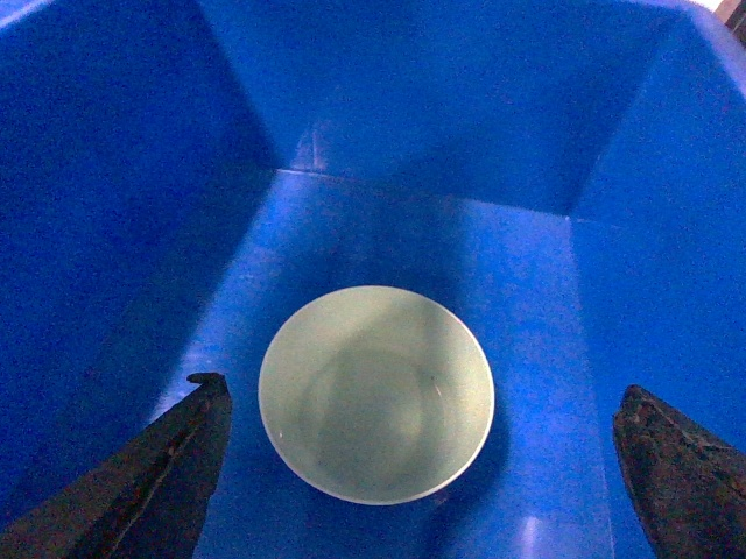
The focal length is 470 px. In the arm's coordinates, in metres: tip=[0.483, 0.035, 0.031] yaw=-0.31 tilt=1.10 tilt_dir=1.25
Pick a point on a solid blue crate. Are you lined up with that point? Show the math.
Solid blue crate: at (408, 105)
Where the gripper would land if it went straight down: (395, 491)
Offset right in the picture ≈ 0.008 m
Offset up in the picture ≈ 0.270 m
Picture right, in the arm's axes = (cos(yaw), sin(yaw)) = (cos(-0.31), sin(-0.31)) = (0.952, -0.305)
Picture up, in the arm's axes = (-sin(yaw), cos(yaw)) = (0.305, 0.952)
Move = offset right · picture right + offset up · picture up = 0.008 · (0.952, -0.305) + 0.270 · (0.305, 0.952) = (0.090, 0.255) m
Goal = tip + move = (0.483, 0.035) + (0.090, 0.255) = (0.573, 0.290) m
Length of the move = √(0.090² + 0.255²) = 0.270 m
Lined up (within 0.02 m)? 0.270 ≥ 0.02, so no
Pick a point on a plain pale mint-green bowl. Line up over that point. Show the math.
Plain pale mint-green bowl: at (375, 395)
Where the gripper would land if it went straight down: (395, 491)
Offset right in the picture ≈ -0.010 m
Offset up in the picture ≈ 0.061 m
Picture right, in the arm's axes = (cos(yaw), sin(yaw)) = (cos(-0.31), sin(-0.31)) = (0.952, -0.305)
Picture up, in the arm's axes = (-sin(yaw), cos(yaw)) = (0.305, 0.952)
Move = offset right · picture right + offset up · picture up = -0.010 · (0.952, -0.305) + 0.061 · (0.305, 0.952) = (0.009, 0.061) m
Goal = tip + move = (0.483, 0.035) + (0.009, 0.061) = (0.492, 0.096) m
Length of the move = √(0.009² + 0.061²) = 0.062 m
Already lined up (within 0.02 m)? 0.062 ≥ 0.02, so no
